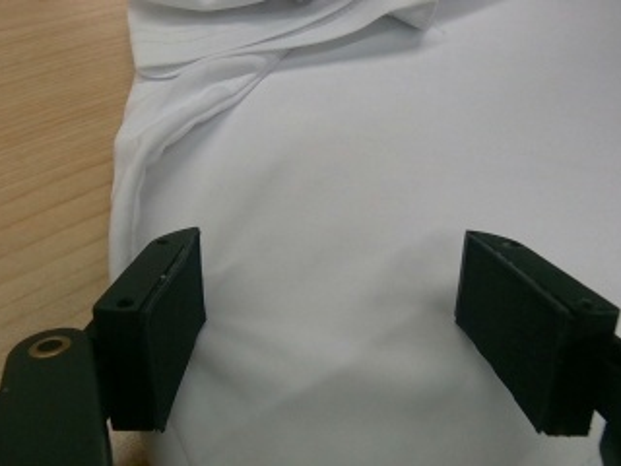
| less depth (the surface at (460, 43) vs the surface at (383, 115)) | the surface at (383, 115) |
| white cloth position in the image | (425, 146) |
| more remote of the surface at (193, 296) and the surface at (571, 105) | the surface at (571, 105) |
